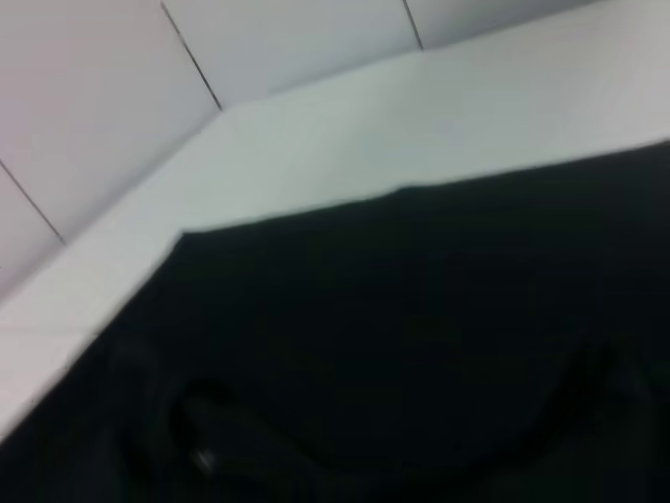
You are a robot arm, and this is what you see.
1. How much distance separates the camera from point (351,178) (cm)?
roughly 68.0 centimeters
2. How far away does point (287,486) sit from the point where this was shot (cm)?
roughly 35.7 centimeters
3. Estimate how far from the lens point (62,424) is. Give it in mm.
roughly 504 millimeters
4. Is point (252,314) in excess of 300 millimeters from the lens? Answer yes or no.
yes
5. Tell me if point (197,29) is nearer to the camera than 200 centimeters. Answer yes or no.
yes
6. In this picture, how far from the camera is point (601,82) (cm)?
roughly 61.6 centimeters
